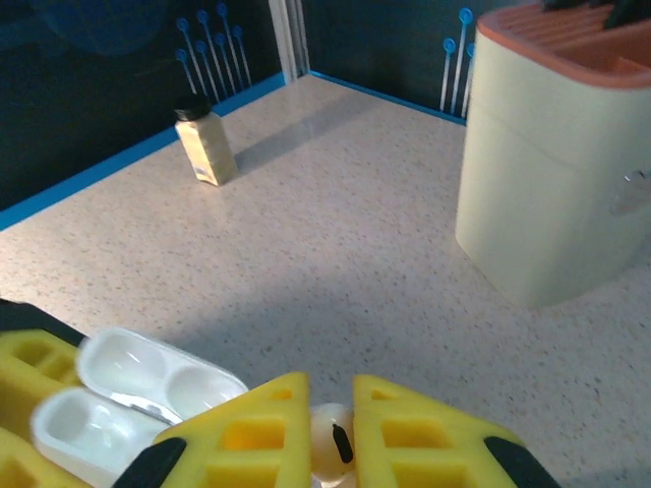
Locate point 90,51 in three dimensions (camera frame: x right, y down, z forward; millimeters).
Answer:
(-324, -269, 538)

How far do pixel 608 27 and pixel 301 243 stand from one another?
0.302 m

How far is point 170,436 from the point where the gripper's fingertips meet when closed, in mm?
40

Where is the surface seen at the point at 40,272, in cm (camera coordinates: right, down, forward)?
(-32.1, 2.8, 44.1)

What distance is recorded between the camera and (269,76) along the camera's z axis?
764 millimetres

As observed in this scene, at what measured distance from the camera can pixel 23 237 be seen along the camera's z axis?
490mm

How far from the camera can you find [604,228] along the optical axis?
0.901 feet

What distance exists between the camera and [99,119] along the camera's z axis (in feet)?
1.927

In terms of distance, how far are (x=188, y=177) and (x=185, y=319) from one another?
0.240 metres

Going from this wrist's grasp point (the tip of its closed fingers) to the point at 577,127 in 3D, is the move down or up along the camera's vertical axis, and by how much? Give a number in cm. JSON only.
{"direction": "up", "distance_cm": 10.1}

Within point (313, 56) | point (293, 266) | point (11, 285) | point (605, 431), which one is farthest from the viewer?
point (313, 56)

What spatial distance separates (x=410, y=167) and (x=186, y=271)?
295 millimetres

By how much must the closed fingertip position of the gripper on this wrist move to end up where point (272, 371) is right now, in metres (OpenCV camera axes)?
(-0.047, 0.067, 0.236)

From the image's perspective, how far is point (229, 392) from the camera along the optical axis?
12.8cm

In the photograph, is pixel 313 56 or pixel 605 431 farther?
pixel 313 56

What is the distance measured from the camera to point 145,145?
2.073 feet

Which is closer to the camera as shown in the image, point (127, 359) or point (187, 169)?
point (127, 359)

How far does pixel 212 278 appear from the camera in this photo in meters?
0.408

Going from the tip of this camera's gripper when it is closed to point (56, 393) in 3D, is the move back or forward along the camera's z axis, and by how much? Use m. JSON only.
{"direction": "forward", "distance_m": 0.032}

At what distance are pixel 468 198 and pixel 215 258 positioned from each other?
0.262 m

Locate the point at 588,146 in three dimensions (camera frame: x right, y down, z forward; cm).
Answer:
(14.6, -5.6, 21.9)

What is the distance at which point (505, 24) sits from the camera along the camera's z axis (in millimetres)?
263

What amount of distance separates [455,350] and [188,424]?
0.291 m

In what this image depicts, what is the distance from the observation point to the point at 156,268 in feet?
1.398

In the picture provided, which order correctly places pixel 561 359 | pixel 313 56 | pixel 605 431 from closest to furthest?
pixel 605 431, pixel 561 359, pixel 313 56

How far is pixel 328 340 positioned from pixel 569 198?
210 millimetres

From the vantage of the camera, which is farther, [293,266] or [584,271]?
[293,266]
